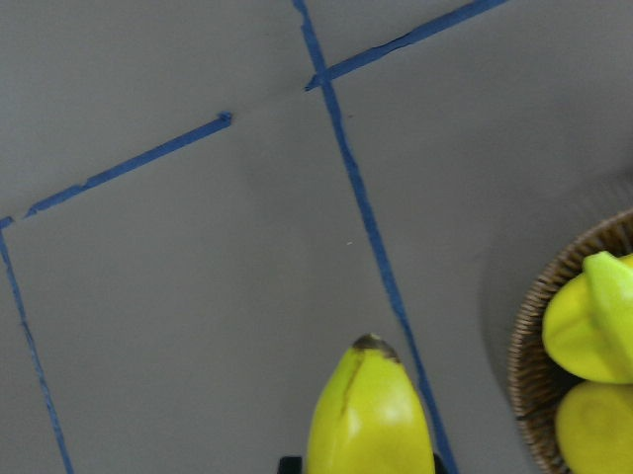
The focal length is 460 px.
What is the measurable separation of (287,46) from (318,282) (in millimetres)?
193

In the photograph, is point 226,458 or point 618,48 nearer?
point 618,48

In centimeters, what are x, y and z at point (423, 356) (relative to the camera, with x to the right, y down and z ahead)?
(8.1, 9.2, 34.7)

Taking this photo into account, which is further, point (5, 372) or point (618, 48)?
point (5, 372)

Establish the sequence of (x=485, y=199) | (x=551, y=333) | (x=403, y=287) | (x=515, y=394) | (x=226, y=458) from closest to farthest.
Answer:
(x=551, y=333), (x=515, y=394), (x=485, y=199), (x=403, y=287), (x=226, y=458)

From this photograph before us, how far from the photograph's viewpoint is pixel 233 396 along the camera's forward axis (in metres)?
0.408

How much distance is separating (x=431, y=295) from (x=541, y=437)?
11.5 cm

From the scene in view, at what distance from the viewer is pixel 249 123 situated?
0.385 m

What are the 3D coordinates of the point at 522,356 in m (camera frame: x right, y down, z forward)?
(0.135, 0.080, 0.301)

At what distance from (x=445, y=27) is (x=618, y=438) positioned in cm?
28.3

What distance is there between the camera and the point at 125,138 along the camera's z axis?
0.431 m

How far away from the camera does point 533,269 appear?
0.317 meters

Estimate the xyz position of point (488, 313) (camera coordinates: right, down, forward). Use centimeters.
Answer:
(12.3, 5.6, 32.9)

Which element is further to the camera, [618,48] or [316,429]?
[618,48]

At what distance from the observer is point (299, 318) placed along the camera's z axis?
1.251ft

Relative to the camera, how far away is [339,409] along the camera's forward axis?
12.8 centimetres

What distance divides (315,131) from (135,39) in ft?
0.655

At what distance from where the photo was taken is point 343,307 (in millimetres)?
367

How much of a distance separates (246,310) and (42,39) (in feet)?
1.136

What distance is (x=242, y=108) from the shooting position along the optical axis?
0.386m

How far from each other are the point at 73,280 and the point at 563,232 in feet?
1.459

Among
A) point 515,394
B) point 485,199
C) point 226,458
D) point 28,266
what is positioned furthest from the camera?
point 28,266

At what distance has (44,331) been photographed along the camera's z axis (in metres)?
0.483
